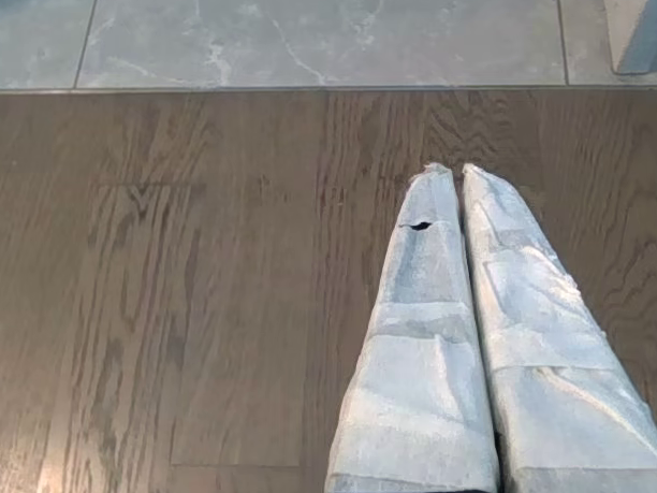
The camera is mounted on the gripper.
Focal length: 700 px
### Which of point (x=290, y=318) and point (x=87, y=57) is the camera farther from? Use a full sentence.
Between point (x=87, y=57) and point (x=290, y=318), the one that lies farther from the camera is point (x=87, y=57).

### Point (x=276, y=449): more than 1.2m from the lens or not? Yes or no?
No.

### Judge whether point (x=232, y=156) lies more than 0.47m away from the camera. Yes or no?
Yes.

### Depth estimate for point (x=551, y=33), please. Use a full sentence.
From the lens, point (x=551, y=33) is about 0.853m away.

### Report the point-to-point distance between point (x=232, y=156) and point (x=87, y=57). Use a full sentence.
The Euclidean distance from point (x=232, y=156) to point (x=87, y=57) measures 0.247m.

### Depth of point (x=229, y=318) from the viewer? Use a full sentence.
The range from the camera to point (x=229, y=318) is 0.760m.

